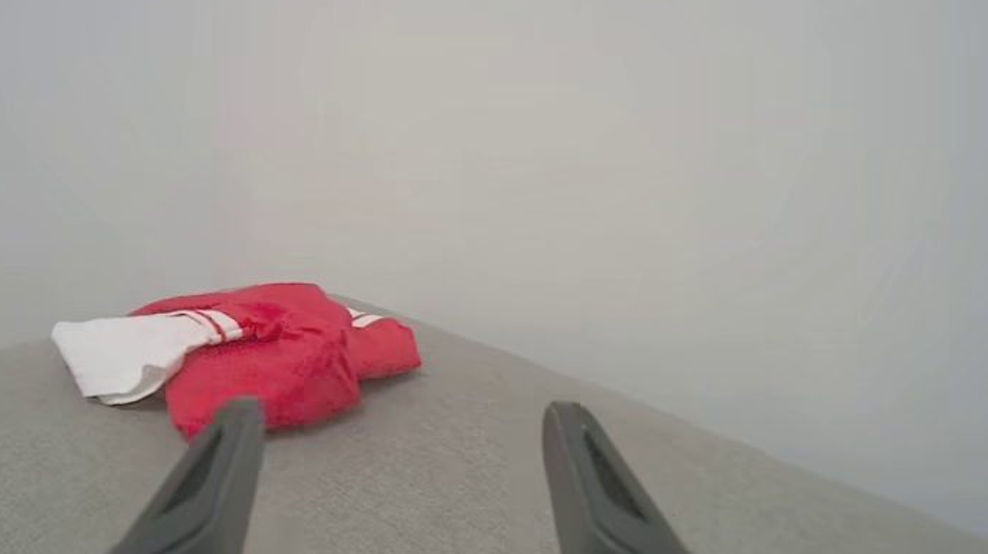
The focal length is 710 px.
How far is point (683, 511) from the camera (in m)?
0.346
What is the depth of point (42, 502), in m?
0.354
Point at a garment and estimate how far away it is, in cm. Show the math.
Location: (264, 343)
Endpoints: (78, 383), (412, 336)
Size in pixels = sqrt((412 - 78)^2 + (383 - 336)^2) = 337 px
Physical size: about 21.2 cm
Depth = focal length * physical size / size in pixels = 710 * 21.2 / 337 = 44.7 cm
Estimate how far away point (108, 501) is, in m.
0.354
